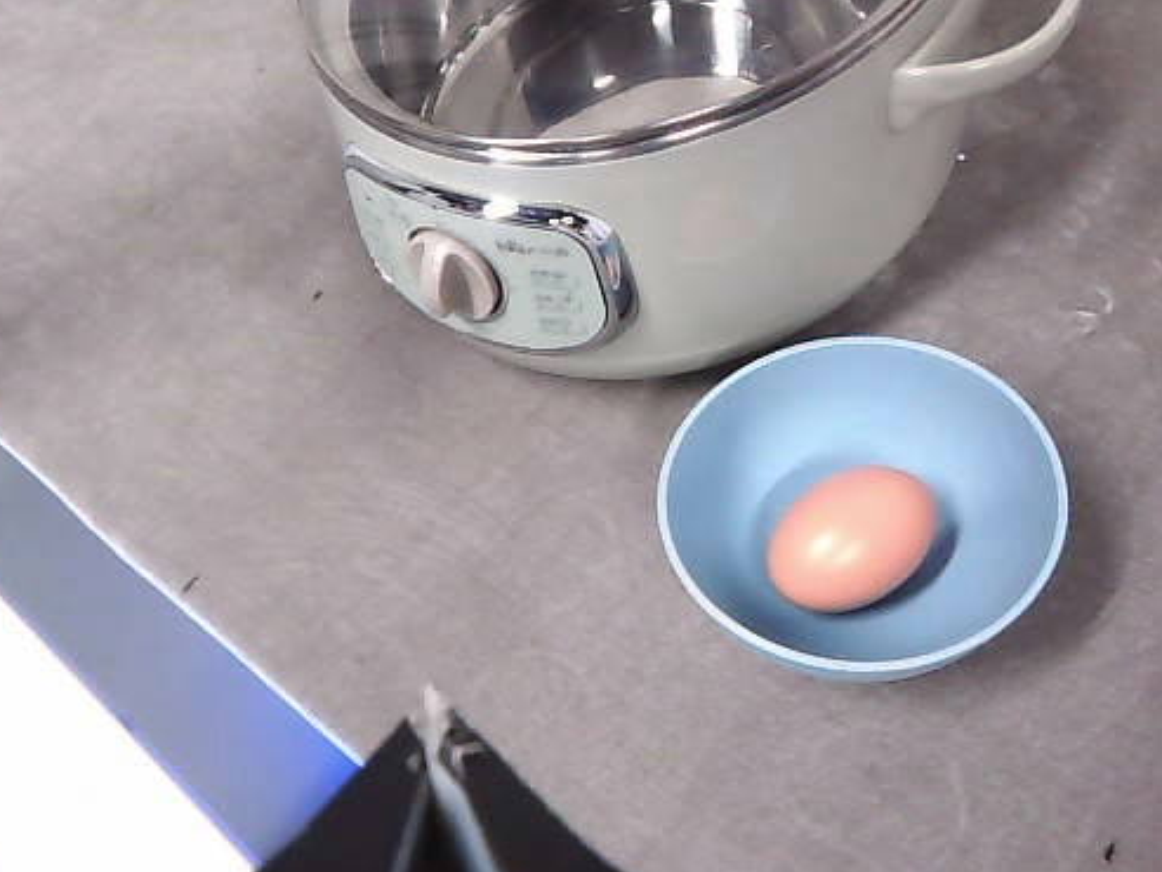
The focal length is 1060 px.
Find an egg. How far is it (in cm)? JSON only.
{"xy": [854, 538], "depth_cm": 34.9}
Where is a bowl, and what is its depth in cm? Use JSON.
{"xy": [823, 408], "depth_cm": 37.5}
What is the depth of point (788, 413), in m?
0.376
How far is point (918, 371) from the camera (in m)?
0.356
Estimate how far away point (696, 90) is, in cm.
47.7
